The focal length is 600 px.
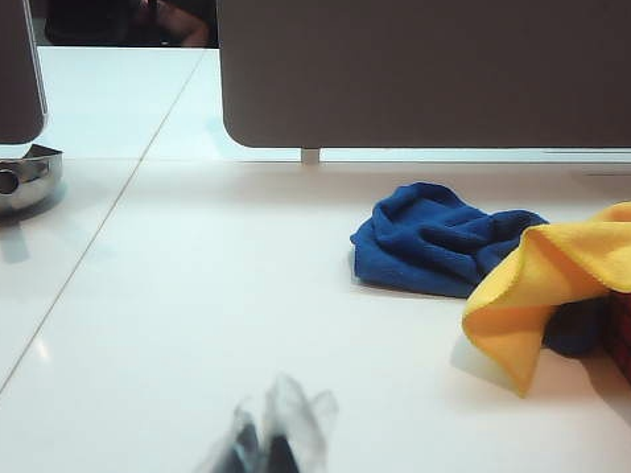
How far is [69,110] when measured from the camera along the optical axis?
888 millimetres

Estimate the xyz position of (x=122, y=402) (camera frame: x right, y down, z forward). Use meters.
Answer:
(-0.113, 0.096, 0.356)

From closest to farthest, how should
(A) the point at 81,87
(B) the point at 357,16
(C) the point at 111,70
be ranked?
1. (B) the point at 357,16
2. (A) the point at 81,87
3. (C) the point at 111,70

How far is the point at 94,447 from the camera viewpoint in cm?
32.6

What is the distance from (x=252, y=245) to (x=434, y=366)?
0.208m

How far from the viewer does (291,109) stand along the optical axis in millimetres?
674

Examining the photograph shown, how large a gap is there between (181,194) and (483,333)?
1.202 feet

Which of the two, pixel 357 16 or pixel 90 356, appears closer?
pixel 90 356

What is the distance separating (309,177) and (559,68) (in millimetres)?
307

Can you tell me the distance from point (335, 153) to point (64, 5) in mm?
2732

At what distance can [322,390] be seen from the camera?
368mm

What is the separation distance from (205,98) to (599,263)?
740 mm

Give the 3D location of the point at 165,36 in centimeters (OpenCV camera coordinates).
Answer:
(-85.5, -114.3, 338.8)

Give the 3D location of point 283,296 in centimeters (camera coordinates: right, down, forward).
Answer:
(-2.5, 4.6, 45.7)

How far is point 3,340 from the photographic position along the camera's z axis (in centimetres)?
40.5

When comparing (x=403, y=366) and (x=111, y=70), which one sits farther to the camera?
(x=111, y=70)

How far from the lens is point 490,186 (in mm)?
663

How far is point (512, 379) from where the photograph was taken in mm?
367

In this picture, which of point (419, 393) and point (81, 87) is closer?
point (419, 393)

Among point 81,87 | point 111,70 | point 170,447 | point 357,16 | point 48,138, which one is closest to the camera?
point 170,447

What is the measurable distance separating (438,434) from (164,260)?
0.270 meters

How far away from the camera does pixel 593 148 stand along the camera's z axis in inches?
28.29

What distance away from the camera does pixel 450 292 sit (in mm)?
461
